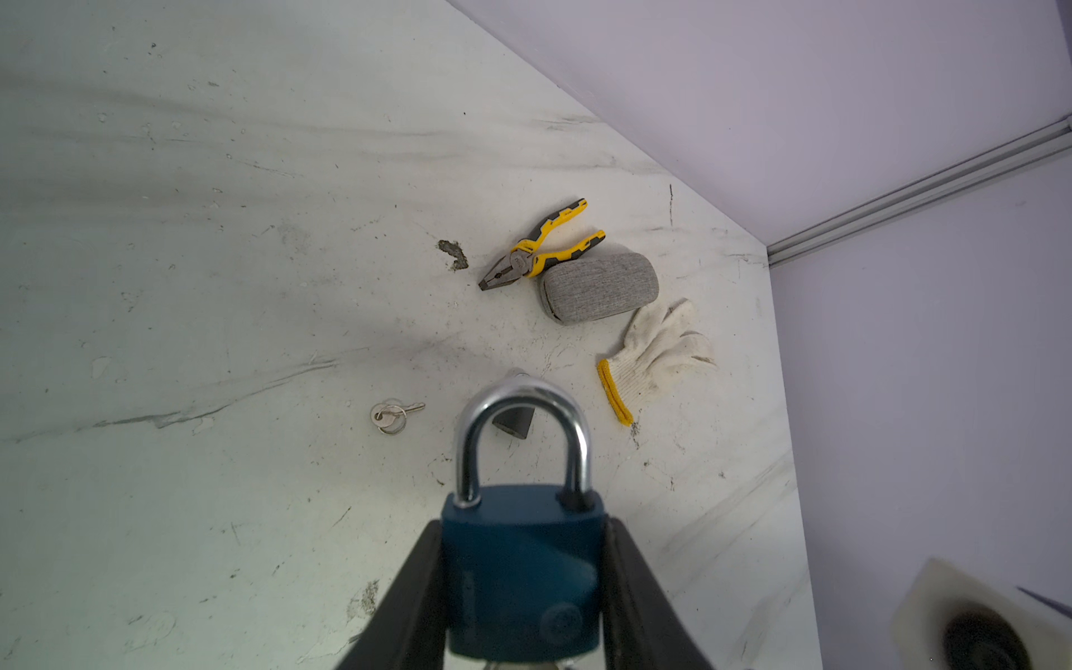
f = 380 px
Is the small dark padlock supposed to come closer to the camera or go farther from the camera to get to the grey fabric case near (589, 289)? farther
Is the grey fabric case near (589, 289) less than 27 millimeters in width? no
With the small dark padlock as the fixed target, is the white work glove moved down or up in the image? down
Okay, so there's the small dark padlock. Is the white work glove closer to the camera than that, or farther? farther
